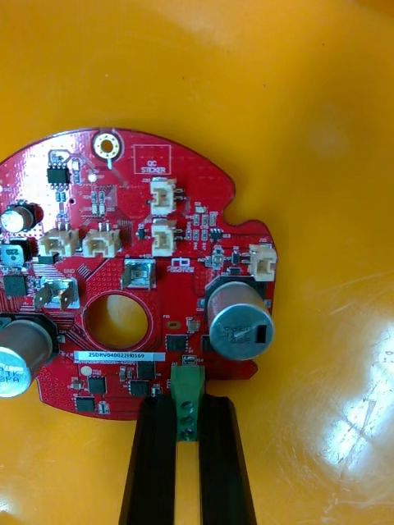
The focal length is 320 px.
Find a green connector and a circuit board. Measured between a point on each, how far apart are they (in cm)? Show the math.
Green connector: at (186, 387), depth: about 9.6 cm
Circuit board: at (158, 225), depth: about 8.3 cm
Difference across the image: about 4.8 cm
Depth difference = 9.6 - 8.3 = 1.3 cm
Straight-line distance = sqrt(difference across the image^2 + depth difference^2) = sqrt(4.8^2 + 1.3^2) = 5.0 cm
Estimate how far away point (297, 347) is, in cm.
10.3
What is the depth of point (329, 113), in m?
0.09
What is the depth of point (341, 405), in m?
0.11
